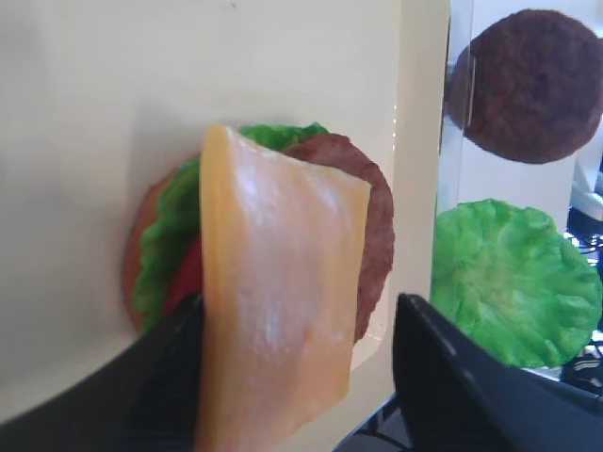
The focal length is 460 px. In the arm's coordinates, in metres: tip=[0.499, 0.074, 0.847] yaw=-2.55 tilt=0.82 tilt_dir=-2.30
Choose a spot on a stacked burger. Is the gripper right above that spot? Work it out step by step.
Stacked burger: pixel (375, 231)
Going straight down, the gripper lands at: (295, 307)
Offset right in the picture ≈ 0.070 m
Offset up in the picture ≈ 0.005 m
Picture right, in the arm's axes = (cos(yaw), sin(yaw)) = (cos(-2.55), sin(-2.55)) = (-0.830, -0.558)
Picture up, in the arm's axes = (-sin(yaw), cos(yaw)) = (0.558, -0.830)
Move = offset right × picture right + offset up × picture up = 0.070 × (-0.830, -0.558) + 0.005 × (0.558, -0.830) = (-0.055, -0.043) m
Target = tip + move = (0.499, 0.074) + (-0.055, -0.043) = (0.444, 0.031) m
Length of the move = √((-0.055)² + (-0.043)²) = 0.070 m
Lined up (within 0.02 m)? 0.070 ≥ 0.02, so no
